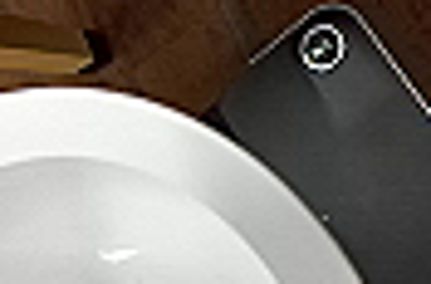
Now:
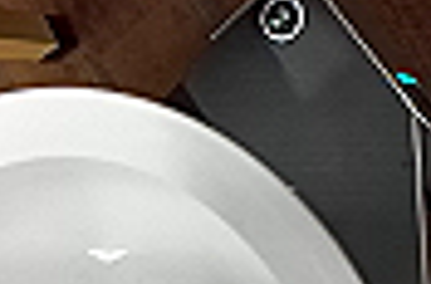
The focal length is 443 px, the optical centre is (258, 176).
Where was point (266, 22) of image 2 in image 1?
[306, 50]
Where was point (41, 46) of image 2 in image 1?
[76, 60]
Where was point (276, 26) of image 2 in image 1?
[315, 55]
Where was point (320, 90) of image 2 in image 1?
[358, 121]
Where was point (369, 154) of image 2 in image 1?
[406, 189]
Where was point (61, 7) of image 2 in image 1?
[98, 22]
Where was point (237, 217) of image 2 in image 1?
out of view
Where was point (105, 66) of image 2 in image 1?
[138, 81]
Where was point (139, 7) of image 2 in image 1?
[176, 26]
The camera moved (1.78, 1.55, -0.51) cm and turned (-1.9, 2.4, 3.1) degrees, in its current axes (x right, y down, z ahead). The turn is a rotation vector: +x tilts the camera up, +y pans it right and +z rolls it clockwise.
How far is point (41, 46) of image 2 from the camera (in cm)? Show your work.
Match in image 1: (76, 60)
Lens distortion: small
With the camera's turn undone = (76, 60) rotated by (1.9, -2.4, -3.1) degrees = (46, 53)
Shift in y = 53 - 46 = 7 px, too small to triangulate
Depth by eye ~ 93.8 cm
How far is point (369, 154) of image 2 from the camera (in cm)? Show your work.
Match in image 1: (406, 189)
Lens distortion: small
With the camera's turn undone = (406, 189) rotated by (1.9, -2.4, -3.1) degrees = (386, 167)
Shift in x = 386 - 369 = 17 px
Pixels from centre = 386 - 258 = 128 px
Depth = (focal length * move right - pixels from centre * move ahead) / shift = (443 * 1.78 - 128 * (-0.51)) / 17 = (788.54 - (-65.28)) / 17 = 853.82 / 17 = 50.2 cm
